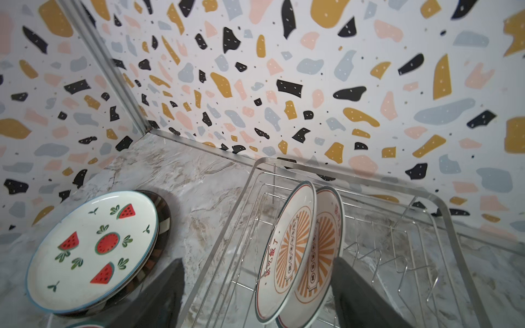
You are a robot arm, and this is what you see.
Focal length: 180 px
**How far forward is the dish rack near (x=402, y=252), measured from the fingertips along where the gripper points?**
approx. 174 mm

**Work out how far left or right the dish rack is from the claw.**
right by 263 mm

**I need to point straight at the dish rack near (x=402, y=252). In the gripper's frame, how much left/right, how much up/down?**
right by 263 mm; down by 200 mm

